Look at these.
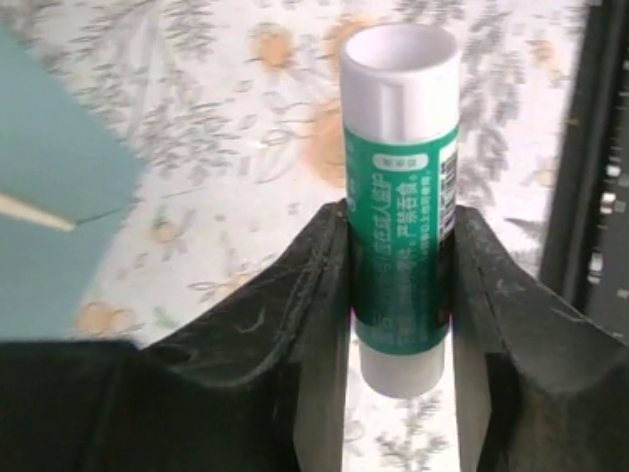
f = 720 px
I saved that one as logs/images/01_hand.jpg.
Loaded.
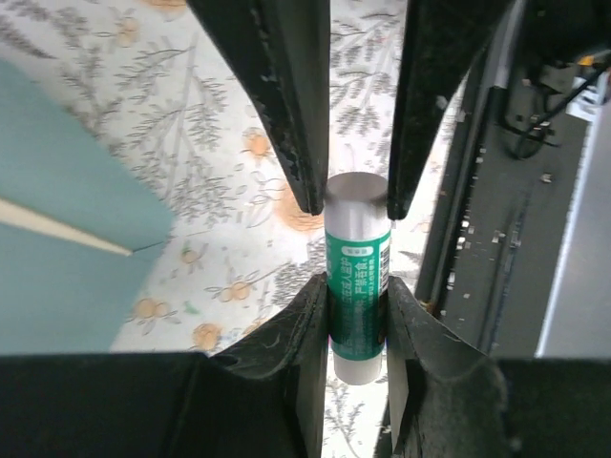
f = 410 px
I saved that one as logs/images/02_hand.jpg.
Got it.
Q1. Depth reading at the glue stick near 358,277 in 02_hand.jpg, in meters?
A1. 0.119

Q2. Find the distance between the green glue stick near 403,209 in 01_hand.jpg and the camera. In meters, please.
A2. 0.120

